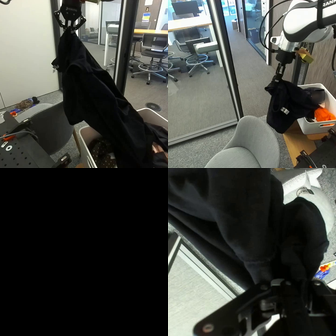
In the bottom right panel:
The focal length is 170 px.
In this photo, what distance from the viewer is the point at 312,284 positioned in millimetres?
125

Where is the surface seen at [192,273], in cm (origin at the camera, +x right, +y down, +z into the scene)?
(-50.2, 18.3, 149.7)

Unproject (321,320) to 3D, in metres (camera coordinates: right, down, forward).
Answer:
(0.037, 0.037, 0.089)

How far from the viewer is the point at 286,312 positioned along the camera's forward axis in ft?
0.288

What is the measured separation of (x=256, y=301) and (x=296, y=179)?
46.3cm

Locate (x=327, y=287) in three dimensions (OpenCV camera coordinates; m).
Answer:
(0.054, 0.026, 0.120)

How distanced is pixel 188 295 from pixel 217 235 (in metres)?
1.620

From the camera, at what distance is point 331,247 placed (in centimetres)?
161.5

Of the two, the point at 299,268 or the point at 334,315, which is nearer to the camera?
the point at 334,315

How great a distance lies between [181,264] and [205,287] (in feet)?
1.069

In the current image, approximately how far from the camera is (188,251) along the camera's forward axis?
1379mm

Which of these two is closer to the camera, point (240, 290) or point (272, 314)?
point (272, 314)

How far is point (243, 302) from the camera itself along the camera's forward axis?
0.339ft

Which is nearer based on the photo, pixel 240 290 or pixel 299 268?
pixel 299 268

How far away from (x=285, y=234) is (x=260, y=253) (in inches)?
1.15

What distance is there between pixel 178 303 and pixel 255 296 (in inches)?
69.54

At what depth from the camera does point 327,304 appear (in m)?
0.093

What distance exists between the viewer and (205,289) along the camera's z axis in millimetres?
1624

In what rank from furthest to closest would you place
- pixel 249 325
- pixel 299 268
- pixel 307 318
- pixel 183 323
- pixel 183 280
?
pixel 183 323
pixel 183 280
pixel 299 268
pixel 249 325
pixel 307 318

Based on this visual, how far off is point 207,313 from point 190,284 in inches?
17.32

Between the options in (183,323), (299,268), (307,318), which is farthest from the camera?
(183,323)

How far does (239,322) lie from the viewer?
0.094 m

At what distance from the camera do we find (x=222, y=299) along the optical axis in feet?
5.641
